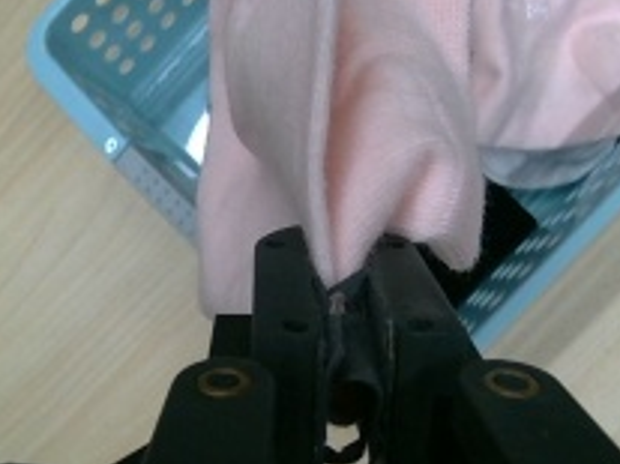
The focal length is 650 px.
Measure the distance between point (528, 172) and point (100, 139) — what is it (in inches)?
7.20

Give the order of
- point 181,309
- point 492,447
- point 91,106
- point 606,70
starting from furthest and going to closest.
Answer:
1. point 181,309
2. point 606,70
3. point 91,106
4. point 492,447

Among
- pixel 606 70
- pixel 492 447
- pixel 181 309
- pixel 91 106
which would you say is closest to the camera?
pixel 492 447

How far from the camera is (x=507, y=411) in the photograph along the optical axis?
6.7 cm

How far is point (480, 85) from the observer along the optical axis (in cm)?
26.2

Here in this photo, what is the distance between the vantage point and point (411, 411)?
3.11 inches

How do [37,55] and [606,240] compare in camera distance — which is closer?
[37,55]

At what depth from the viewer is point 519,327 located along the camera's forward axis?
30.3 centimetres

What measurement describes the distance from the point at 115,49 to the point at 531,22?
0.183m

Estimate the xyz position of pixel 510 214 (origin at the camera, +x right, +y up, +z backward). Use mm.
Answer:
(89, 8, -297)

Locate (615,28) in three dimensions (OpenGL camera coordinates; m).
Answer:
(0.130, 0.087, -0.286)

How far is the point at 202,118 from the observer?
32.6 centimetres

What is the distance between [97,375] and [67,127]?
0.131m

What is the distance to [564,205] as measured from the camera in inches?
11.08

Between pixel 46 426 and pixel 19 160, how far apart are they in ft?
0.462

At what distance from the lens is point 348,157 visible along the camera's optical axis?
3.98 inches

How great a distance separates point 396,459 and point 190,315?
0.252m

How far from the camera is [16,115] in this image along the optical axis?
1.122 feet

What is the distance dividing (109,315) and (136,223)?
0.049 meters

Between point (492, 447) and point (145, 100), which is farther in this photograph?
point (145, 100)

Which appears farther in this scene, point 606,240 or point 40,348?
point 40,348

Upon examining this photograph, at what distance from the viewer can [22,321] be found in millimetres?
330

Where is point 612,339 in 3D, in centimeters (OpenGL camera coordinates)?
(13.5, -4.9, -29.8)
